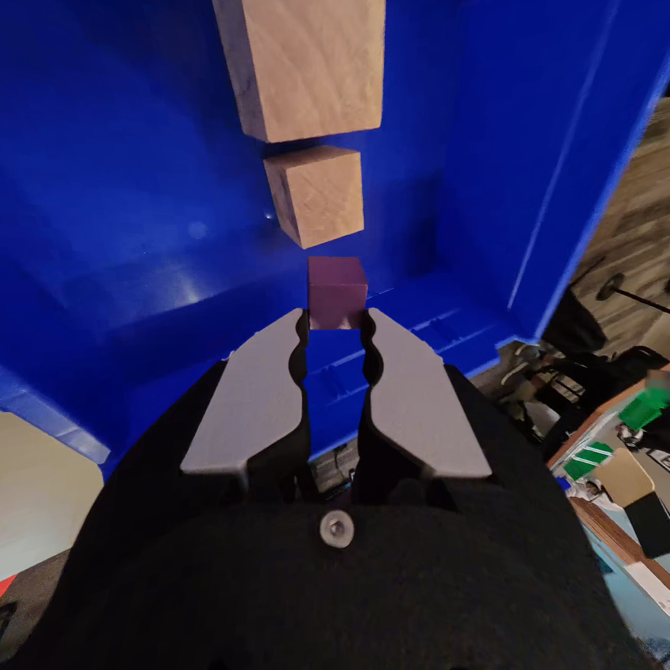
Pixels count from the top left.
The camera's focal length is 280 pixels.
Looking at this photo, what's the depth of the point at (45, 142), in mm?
118
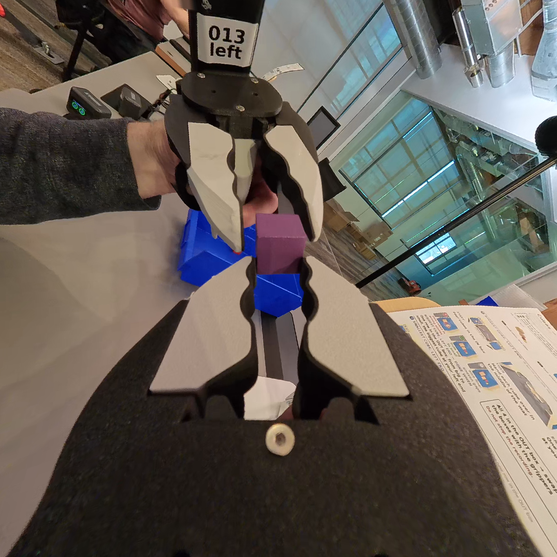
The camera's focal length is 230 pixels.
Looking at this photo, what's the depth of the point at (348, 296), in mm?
96
